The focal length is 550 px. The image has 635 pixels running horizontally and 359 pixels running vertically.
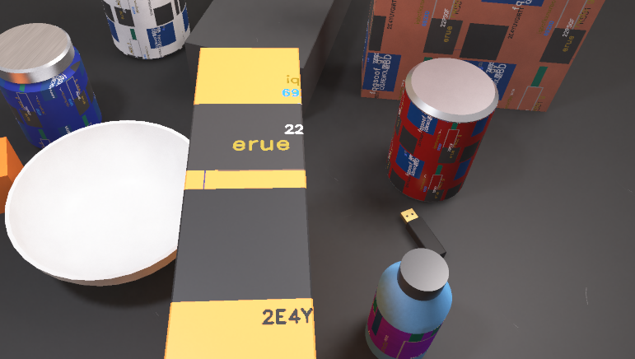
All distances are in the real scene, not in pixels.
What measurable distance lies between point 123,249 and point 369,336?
21.0 centimetres

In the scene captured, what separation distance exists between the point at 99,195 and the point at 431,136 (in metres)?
0.288

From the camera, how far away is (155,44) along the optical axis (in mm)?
578

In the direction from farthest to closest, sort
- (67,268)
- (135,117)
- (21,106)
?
(135,117) → (21,106) → (67,268)

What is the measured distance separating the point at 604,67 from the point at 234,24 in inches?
16.60

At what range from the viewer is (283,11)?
0.549 m

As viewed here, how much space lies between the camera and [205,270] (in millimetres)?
227

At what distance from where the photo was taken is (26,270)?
0.433 meters

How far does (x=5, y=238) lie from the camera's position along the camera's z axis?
0.450 meters

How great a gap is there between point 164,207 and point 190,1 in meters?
0.312

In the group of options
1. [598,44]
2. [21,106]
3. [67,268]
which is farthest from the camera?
[598,44]

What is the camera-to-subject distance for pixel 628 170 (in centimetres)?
53.3

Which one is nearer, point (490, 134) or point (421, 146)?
point (421, 146)

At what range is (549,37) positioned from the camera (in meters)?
0.505

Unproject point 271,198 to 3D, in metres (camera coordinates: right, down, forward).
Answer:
(-0.021, 0.009, 0.252)

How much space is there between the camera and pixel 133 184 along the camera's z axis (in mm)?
484

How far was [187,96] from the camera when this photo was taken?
565 mm

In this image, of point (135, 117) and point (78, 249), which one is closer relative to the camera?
point (78, 249)

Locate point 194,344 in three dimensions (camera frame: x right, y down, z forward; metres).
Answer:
(-0.047, 0.063, 0.207)

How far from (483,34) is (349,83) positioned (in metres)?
0.149

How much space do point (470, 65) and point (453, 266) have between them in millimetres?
166

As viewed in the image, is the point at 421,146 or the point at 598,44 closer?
the point at 421,146

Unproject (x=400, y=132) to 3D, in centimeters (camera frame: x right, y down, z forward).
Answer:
(6.9, -3.9, 45.6)
